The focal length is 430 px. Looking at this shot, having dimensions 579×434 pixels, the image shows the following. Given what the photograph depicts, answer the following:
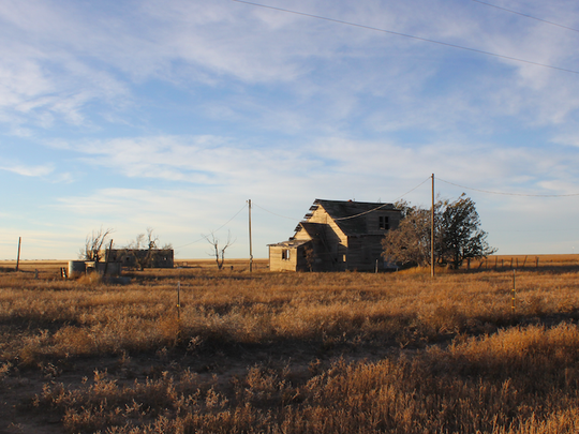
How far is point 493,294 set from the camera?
55.7ft

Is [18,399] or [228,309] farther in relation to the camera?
[228,309]

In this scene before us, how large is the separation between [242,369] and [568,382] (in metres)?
5.25

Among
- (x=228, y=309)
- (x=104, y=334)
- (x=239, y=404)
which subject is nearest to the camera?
(x=239, y=404)

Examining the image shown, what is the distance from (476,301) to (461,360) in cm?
693

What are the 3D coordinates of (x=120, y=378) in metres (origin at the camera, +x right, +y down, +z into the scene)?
(-2.70, 2.61, 7.03)

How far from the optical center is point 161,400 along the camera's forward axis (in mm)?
6065

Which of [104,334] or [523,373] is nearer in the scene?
[523,373]

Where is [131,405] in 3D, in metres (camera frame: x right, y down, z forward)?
(-2.13, 2.57, 5.92)

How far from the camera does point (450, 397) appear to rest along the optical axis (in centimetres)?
572

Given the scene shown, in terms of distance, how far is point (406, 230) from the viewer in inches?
1471

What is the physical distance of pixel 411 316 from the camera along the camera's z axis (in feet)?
36.7

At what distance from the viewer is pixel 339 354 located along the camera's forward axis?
8.41 metres

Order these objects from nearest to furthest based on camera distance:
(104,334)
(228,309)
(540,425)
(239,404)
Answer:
(540,425)
(239,404)
(104,334)
(228,309)

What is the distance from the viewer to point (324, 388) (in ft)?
20.4

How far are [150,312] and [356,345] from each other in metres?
6.07

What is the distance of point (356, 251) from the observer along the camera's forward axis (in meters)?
40.9

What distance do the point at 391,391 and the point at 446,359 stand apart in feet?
6.75

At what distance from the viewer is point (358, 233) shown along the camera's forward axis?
4162 cm

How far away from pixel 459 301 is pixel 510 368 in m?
6.99

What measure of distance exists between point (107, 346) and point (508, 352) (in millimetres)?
7430

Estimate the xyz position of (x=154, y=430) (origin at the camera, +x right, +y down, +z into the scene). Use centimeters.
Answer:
(-155, 248, 505)
